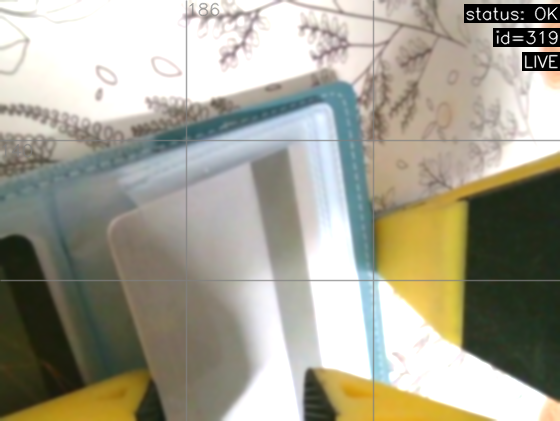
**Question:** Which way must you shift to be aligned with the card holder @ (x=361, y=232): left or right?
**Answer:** Right.

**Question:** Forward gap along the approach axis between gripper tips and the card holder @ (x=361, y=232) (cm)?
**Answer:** 5 cm.

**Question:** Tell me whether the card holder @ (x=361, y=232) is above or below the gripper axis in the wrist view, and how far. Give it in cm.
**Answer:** 1 cm up.

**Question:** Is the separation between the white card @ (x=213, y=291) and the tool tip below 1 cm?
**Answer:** No.

